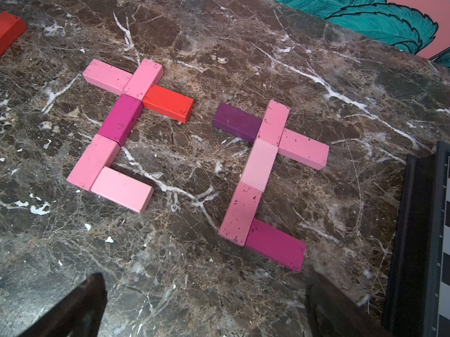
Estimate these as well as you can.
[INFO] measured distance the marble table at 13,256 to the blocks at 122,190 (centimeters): 12.3
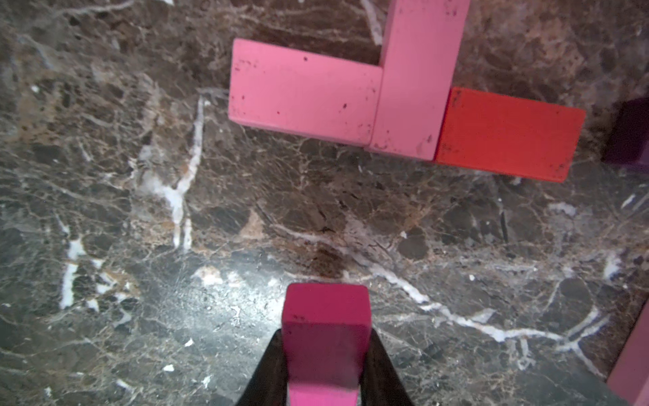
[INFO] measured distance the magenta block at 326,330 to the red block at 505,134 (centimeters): 10.8
